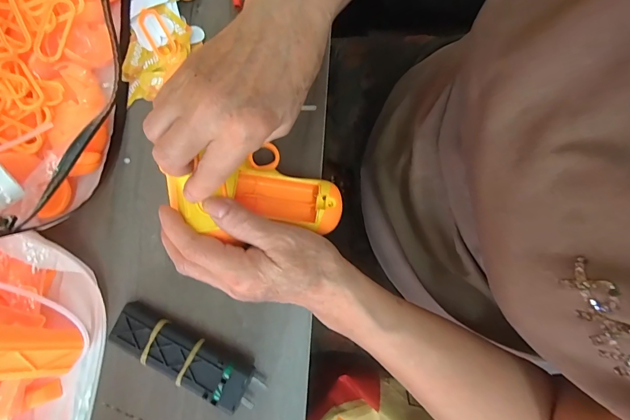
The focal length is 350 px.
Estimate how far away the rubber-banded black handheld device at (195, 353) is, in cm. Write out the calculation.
Endpoints: (122, 309), (266, 389)
Physical size ≈ 12.3 cm
Size in pixels = √((266 - 122)² + (389 - 309)²) = 165 px
Depth = focal length × physical size / size in pixels = 350 × 12.3 / 165 = 26.1 cm
